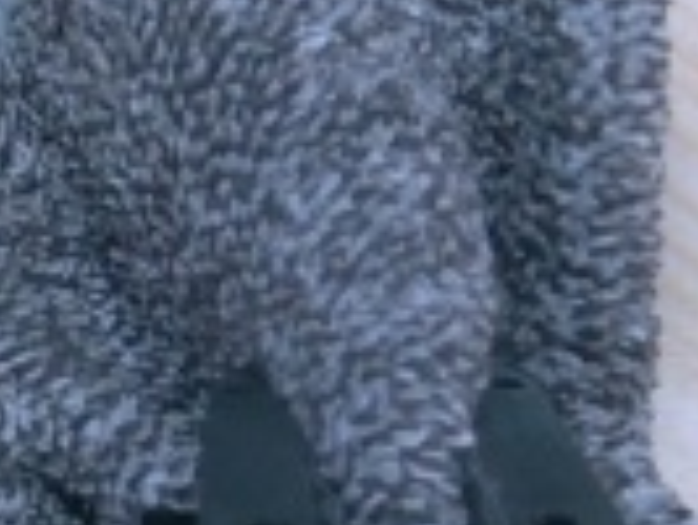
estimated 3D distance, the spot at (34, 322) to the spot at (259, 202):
23 mm
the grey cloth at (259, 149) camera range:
94 mm
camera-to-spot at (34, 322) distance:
98 mm
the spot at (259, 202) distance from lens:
94 mm
